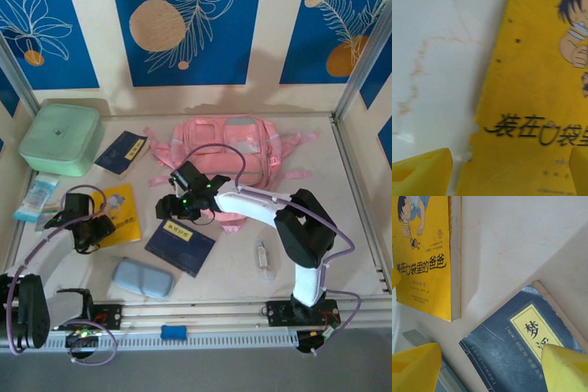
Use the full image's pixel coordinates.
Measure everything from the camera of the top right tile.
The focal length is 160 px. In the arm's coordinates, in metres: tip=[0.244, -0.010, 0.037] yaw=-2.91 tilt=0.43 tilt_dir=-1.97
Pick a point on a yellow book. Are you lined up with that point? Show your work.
Yellow book: pixel (541, 79)
Where the gripper would land: (506, 147)
Gap right in the image: about 0.022 m
Gap up in the image: about 0.042 m
Image right, in the arm's axes = (cos(yaw), sin(yaw)) = (cos(-2.91), sin(-2.91)) = (-0.973, -0.230)
Image up, in the arm's axes = (-sin(yaw), cos(yaw)) = (0.230, -0.973)
Move = gap right * image right + gap up * image up = 0.022 * (-0.973, -0.230) + 0.042 * (0.230, -0.973) = (-0.012, -0.046) m
Target = tip + move = (0.244, -0.010) + (-0.012, -0.046) = (0.232, -0.056) m
Length of the move = sqrt((-0.012)^2 + (-0.046)^2) = 0.048 m
Lined up (within 0.02 m)? 0.048 >= 0.02, so no
